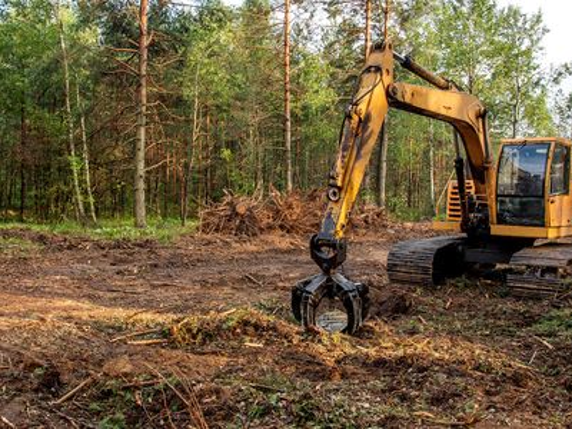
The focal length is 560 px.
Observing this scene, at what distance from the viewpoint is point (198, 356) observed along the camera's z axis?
5380mm

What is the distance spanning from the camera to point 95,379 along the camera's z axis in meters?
4.59

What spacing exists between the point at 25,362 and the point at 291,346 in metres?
2.58

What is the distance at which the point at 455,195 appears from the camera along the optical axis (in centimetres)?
1071

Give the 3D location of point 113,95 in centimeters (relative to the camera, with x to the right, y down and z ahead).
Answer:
(-712, -493, 2251)

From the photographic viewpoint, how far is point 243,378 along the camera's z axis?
15.9 feet

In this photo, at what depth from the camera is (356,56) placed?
2442cm

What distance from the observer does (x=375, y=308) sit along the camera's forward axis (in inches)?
309

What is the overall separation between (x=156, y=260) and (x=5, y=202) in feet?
82.7

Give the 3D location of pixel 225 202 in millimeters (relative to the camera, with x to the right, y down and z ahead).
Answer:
(-1978, -393, 17918)

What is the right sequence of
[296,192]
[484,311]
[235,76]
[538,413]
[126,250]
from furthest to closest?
[235,76], [296,192], [126,250], [484,311], [538,413]

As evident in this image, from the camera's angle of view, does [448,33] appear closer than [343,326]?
No

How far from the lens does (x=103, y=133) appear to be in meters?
27.6

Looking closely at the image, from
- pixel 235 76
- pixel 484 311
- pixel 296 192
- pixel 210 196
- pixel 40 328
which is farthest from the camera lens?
pixel 210 196

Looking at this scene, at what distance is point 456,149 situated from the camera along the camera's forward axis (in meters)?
10.1

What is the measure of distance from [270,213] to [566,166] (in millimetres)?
9902

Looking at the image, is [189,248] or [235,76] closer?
[189,248]

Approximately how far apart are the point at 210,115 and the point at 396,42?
12.1m

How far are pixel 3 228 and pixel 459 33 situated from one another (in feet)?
84.3

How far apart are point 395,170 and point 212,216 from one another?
32.5 m

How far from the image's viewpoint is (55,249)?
1399 cm

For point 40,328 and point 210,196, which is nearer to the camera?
point 40,328

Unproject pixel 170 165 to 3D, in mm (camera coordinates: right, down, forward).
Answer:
(-6728, -2879, 32054)
